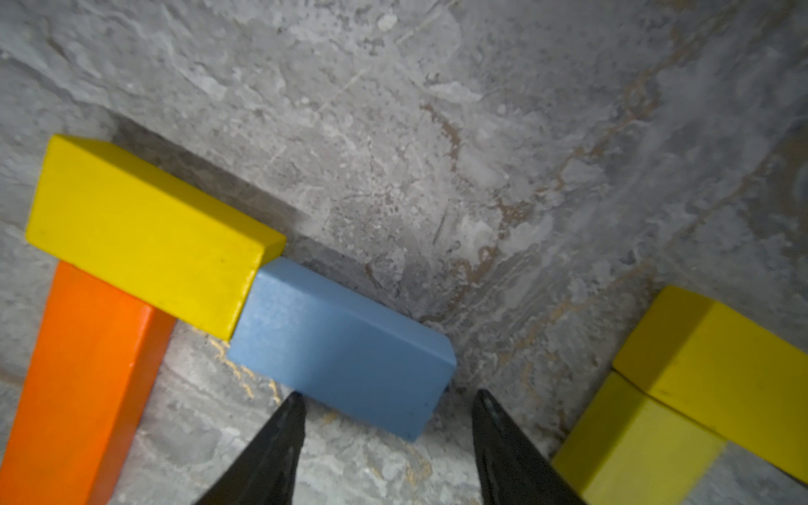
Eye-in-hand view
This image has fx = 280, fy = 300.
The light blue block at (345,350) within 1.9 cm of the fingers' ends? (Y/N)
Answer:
N.
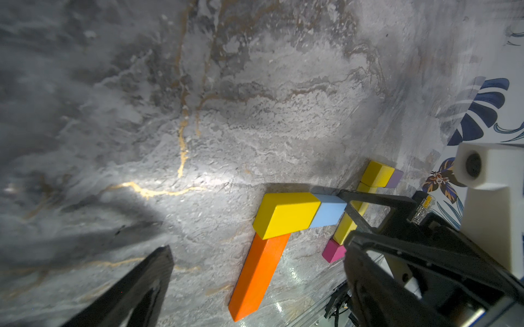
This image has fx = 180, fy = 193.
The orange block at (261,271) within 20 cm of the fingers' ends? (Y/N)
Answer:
Y.
